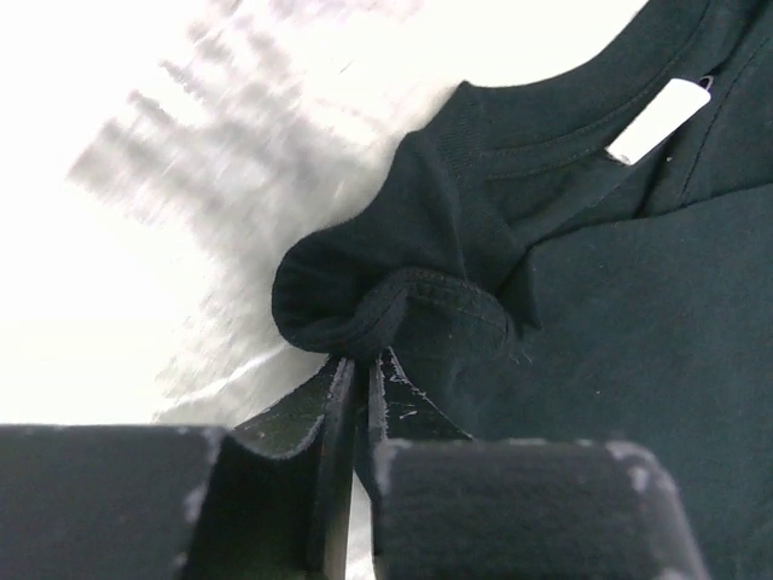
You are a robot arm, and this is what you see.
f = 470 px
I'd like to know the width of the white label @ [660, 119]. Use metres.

About 0.013 m across.

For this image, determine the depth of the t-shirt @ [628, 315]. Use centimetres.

It's roughly 18.1 cm from the lens.

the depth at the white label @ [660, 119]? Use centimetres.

Looks like 15.4 cm.

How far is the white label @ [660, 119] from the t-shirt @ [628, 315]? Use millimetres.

71 mm

